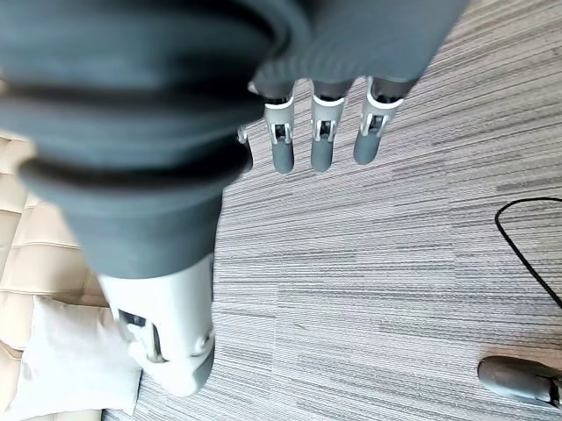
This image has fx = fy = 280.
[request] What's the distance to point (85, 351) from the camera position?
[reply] Looks like 99.2 centimetres.
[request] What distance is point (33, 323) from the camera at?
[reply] Its depth is about 95.9 centimetres.
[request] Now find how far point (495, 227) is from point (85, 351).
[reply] Around 127.0 centimetres.
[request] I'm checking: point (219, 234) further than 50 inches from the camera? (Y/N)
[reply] N
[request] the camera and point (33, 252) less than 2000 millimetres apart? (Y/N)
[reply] Y
